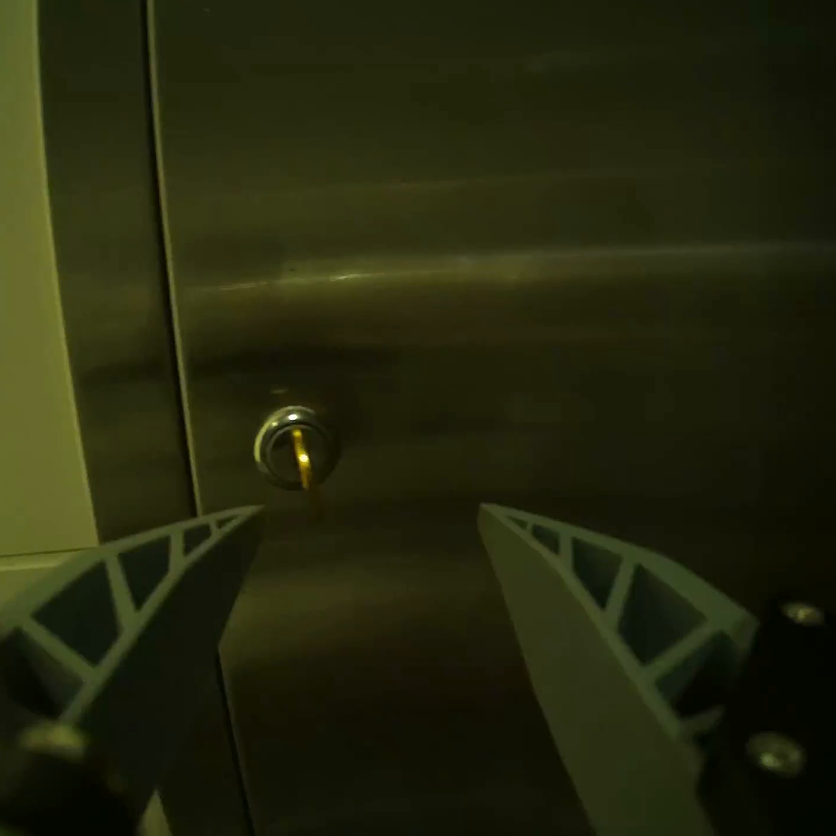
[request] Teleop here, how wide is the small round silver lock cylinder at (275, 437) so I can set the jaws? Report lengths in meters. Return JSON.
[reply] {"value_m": 0.021}
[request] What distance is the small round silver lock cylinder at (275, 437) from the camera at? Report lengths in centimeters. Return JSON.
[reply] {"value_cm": 14.0}
